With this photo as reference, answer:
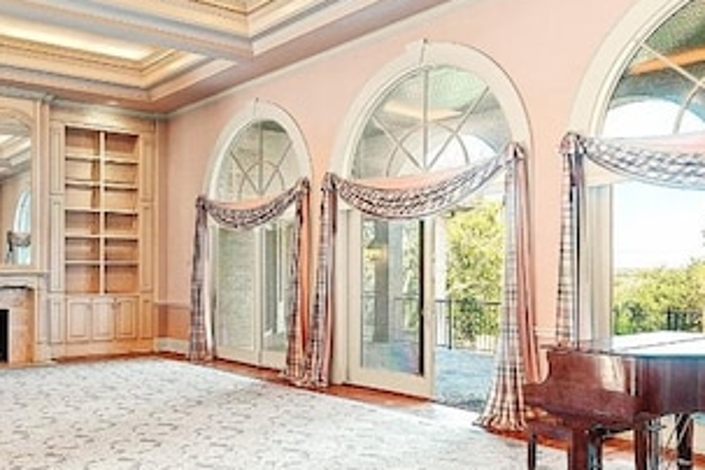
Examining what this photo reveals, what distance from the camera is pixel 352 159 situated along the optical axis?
7386 mm

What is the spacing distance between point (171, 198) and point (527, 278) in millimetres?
5802

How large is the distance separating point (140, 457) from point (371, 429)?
1711 millimetres

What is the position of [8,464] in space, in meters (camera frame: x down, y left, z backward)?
(1.36, 2.03, -4.14)

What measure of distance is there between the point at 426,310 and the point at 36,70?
505 cm

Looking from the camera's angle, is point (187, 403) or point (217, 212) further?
point (217, 212)

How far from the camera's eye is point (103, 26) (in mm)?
6549

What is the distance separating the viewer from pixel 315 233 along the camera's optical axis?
770 cm

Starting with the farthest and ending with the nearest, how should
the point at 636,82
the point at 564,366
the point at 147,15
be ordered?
the point at 147,15 > the point at 636,82 > the point at 564,366

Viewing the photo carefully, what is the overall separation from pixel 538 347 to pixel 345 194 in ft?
8.07

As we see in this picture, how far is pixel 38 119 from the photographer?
28.5 feet

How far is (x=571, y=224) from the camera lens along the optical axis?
214 inches

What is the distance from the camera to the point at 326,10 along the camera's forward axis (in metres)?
6.71

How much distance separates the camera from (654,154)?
5081 mm

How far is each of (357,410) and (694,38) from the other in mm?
3469

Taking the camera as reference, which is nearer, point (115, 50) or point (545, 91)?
point (545, 91)

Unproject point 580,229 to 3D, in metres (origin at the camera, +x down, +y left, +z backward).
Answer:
(-0.03, -1.52, -5.45)

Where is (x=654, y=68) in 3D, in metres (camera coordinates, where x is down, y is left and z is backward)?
(-1.07, -1.92, -5.30)

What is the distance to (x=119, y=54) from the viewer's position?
8601 millimetres

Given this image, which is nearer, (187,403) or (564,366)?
(564,366)

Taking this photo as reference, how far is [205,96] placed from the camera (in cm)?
931

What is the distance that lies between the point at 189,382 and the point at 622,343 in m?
4.47

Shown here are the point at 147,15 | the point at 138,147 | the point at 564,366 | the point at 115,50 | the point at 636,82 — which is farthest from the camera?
the point at 138,147
